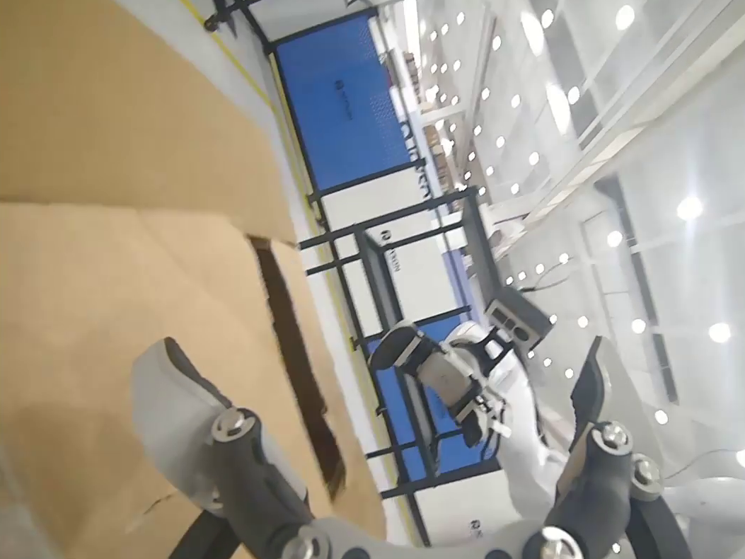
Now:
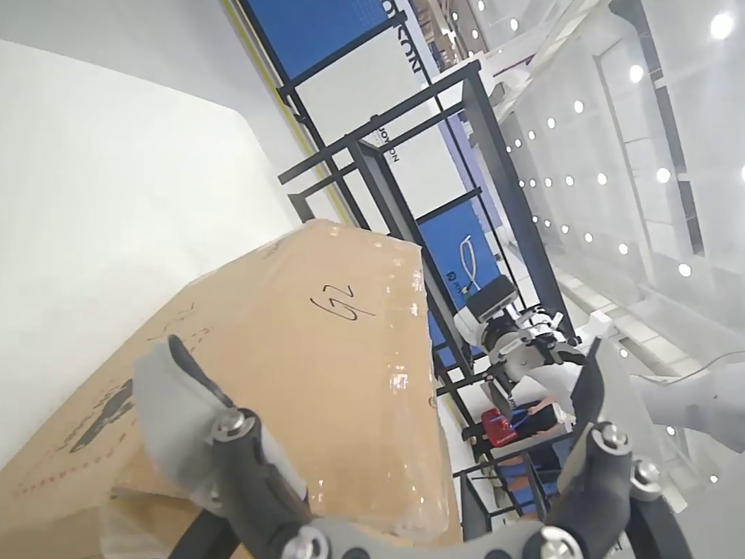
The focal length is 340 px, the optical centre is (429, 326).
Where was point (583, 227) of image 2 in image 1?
[564, 362]
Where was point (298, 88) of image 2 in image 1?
[324, 198]
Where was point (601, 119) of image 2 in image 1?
[583, 271]
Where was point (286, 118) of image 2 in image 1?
[308, 219]
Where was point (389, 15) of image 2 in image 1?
[412, 158]
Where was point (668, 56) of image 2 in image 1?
[643, 229]
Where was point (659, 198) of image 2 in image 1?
[635, 346]
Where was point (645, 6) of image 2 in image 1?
[624, 188]
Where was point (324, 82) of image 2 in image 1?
[347, 197]
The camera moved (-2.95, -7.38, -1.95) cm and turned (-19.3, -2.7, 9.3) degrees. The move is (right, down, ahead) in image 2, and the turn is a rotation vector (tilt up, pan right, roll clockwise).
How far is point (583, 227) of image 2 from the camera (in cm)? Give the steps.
Match in image 1: (564, 362)
Lens distortion: small
Corrected for the turn = (564, 362) rotated by (19.3, 2.7, -9.3) degrees = (582, 221)
Parallax in y = 221 − 227 = -6 px, too small to triangulate
Depth by eye ≈ 594.0 cm
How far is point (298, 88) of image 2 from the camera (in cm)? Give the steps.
Match in image 1: (324, 198)
Lens distortion: too large to triangulate
Depth by eye ≈ 265.4 cm
